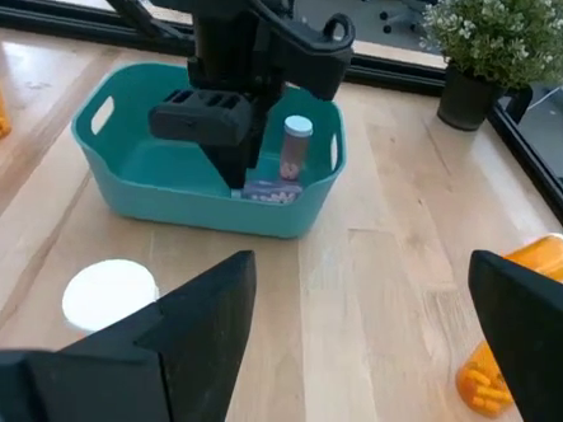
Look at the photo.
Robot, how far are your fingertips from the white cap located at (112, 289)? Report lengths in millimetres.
165 mm in a straight line.
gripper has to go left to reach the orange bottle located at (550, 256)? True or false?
false
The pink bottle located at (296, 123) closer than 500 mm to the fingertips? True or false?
true
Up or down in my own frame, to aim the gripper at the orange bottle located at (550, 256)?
Shift down.
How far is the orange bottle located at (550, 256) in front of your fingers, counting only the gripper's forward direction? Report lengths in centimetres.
21.8 cm forward.
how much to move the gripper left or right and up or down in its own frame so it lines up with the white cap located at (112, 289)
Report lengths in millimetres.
Move 122 mm left and 67 mm down.
